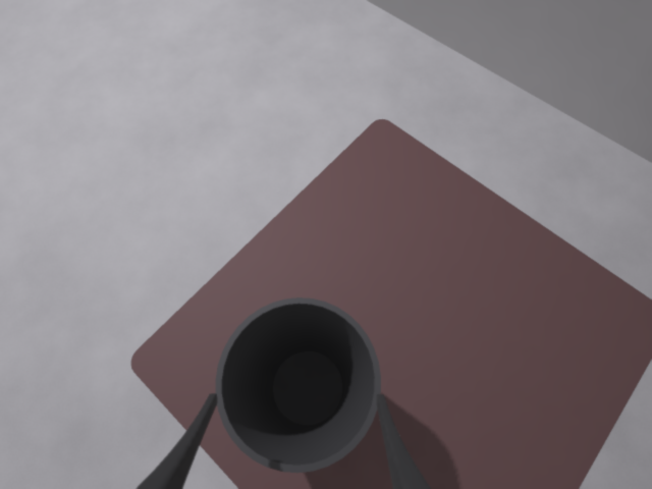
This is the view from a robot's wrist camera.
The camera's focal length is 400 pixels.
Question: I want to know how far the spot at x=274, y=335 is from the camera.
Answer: About 9.2 inches.

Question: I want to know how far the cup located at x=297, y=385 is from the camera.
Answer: About 11.0 inches.

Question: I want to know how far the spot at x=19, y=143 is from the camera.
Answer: About 14.3 inches.

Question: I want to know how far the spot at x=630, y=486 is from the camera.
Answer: About 10.2 inches.

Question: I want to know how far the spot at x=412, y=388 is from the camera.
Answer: About 11.1 inches.

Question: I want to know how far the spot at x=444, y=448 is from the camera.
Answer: About 10.6 inches.

